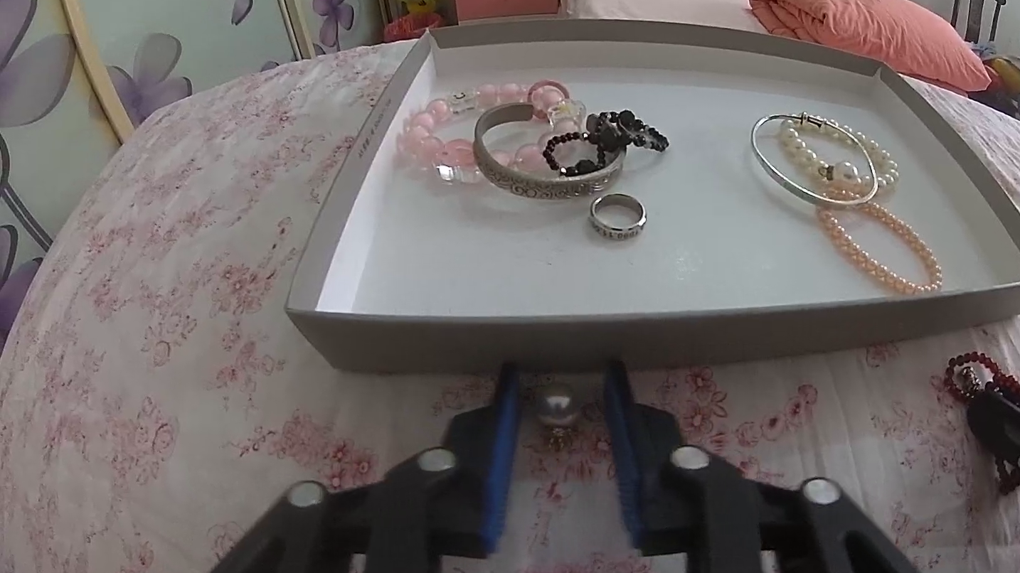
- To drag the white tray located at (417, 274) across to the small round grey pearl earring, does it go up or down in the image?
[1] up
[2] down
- 2
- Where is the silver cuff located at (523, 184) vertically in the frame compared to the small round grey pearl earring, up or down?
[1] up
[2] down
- 1
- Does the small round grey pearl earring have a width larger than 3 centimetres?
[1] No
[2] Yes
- 1
